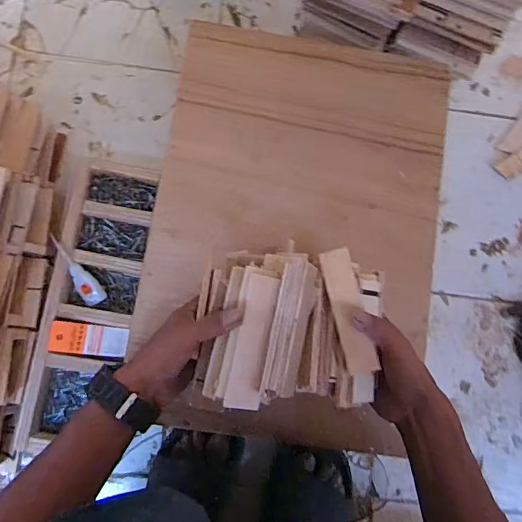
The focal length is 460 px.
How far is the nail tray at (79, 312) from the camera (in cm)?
63.1
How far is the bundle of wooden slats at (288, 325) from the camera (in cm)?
43.5
